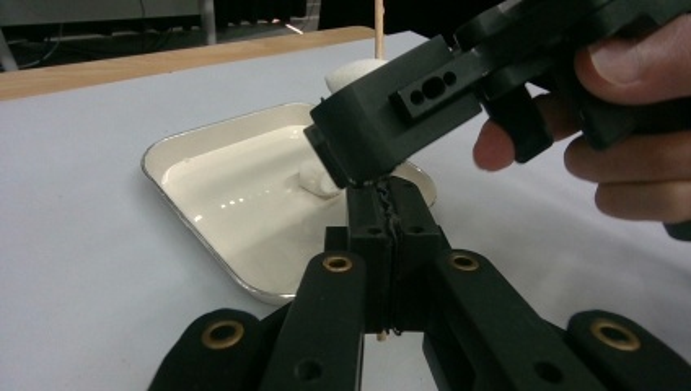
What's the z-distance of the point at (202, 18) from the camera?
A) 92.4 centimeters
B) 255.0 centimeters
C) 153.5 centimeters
C
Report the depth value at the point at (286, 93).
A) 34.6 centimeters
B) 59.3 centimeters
A
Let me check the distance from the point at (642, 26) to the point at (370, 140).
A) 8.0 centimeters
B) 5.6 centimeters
A
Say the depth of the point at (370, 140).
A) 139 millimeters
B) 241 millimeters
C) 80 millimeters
C
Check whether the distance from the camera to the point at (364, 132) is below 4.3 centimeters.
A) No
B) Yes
A
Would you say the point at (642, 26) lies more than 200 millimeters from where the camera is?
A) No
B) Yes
A
